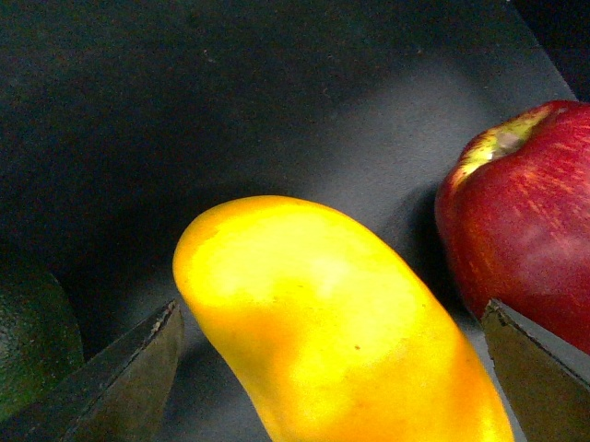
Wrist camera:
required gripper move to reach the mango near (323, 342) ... 0 centimetres left, then 0 centimetres down, then 1 centimetre back
